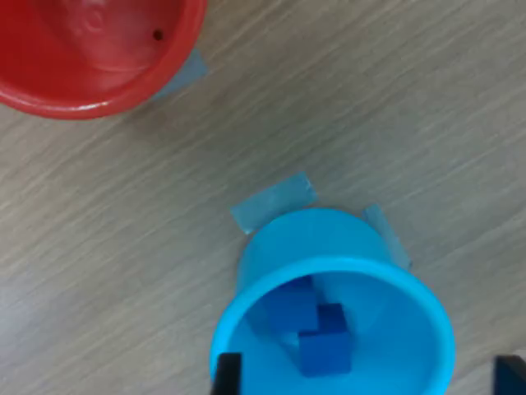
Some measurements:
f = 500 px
the blue cube at column 325, row 346 z distance from camera ... 26 centimetres
